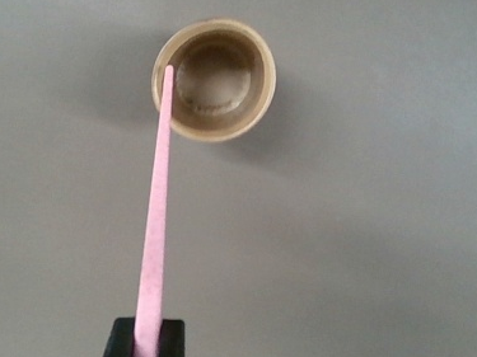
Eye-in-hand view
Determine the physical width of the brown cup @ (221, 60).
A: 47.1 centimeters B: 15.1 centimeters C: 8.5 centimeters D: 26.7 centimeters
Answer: C
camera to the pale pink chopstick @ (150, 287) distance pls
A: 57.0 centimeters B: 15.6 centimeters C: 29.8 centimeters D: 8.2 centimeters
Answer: B
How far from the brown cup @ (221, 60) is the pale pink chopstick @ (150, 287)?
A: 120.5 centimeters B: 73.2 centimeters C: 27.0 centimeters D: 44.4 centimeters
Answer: C
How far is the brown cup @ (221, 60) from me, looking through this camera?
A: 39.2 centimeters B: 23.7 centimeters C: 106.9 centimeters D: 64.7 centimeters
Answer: A
